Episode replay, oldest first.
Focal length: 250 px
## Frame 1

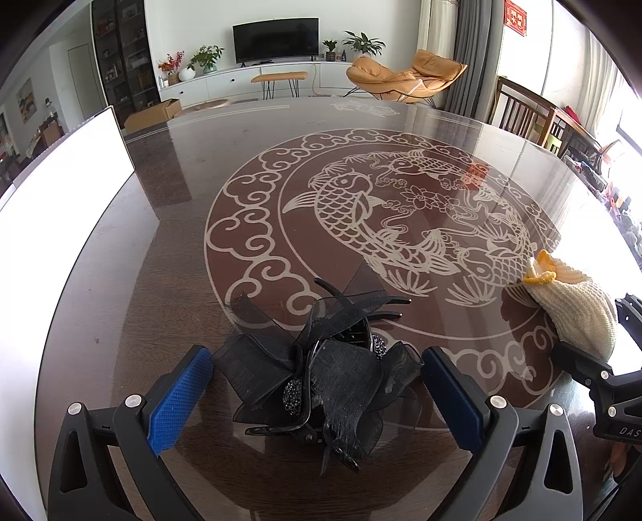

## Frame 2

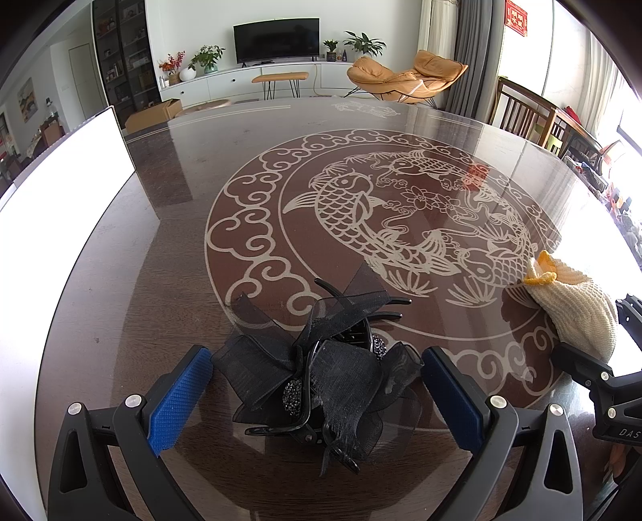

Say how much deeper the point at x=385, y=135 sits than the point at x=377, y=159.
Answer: 0.04 m.
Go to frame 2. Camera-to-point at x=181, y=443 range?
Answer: 0.09 m.
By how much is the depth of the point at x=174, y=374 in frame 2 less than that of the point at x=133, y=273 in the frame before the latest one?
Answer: 0.07 m.
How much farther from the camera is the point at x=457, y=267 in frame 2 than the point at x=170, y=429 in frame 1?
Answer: 0.09 m.
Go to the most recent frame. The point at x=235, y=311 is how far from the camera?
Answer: 0.13 m.
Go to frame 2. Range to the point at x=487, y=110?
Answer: 1.47 m.
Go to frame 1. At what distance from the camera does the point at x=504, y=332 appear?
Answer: 0.12 m.
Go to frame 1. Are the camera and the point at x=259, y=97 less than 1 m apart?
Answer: No.
